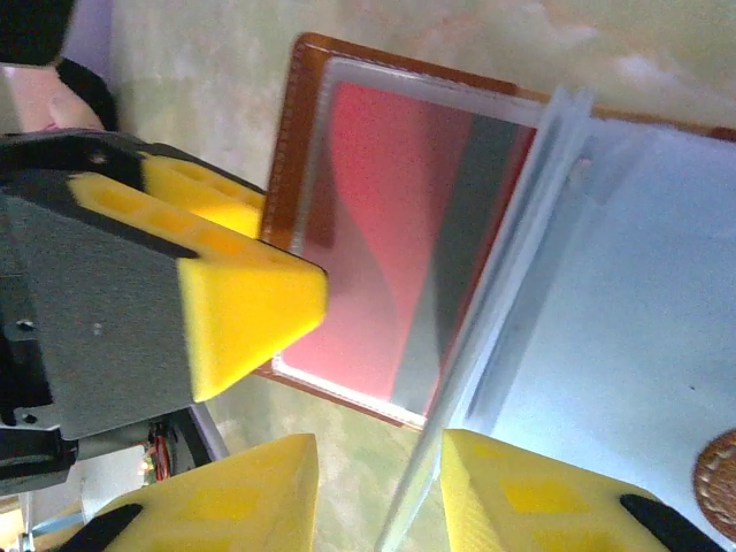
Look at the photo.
### 10 inches: is the spot at x=326, y=490 farther than that from the camera? Yes or no?
no

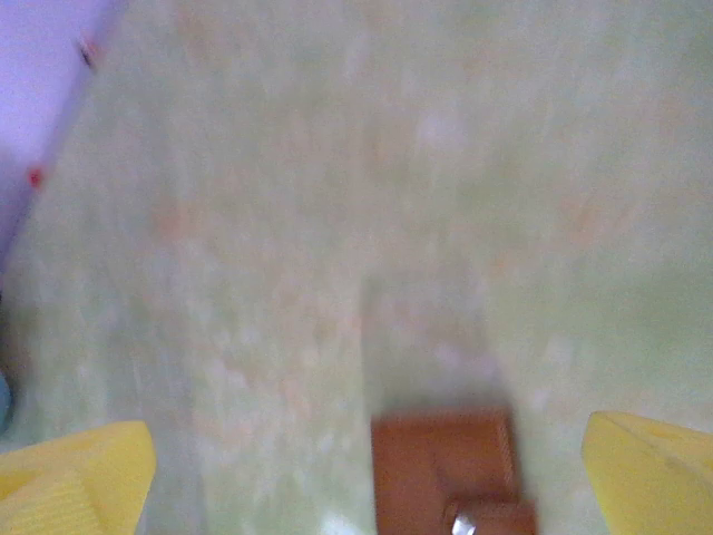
### 20 inches: is the spot at x=397, y=184 farther than that from the camera? Yes or no?
no

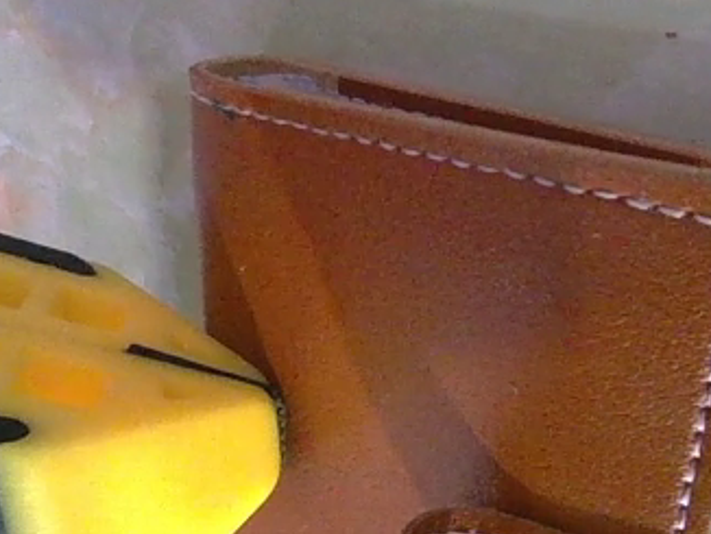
### 7 inches: is the spot at x=635, y=227 farther than that from the camera? Yes or no?
no

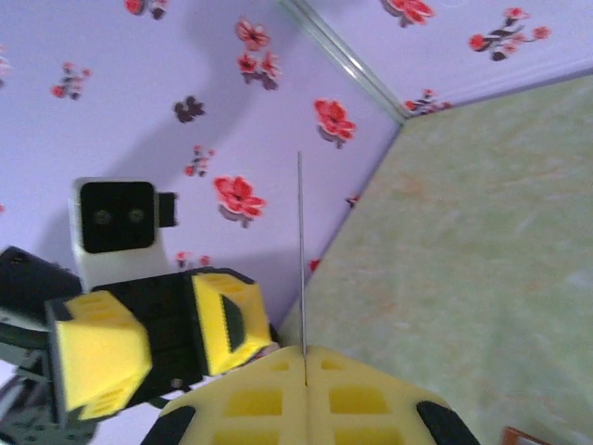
### 50 inches: is the spot at x=215, y=89 farther than that from the camera? Yes or no?
no

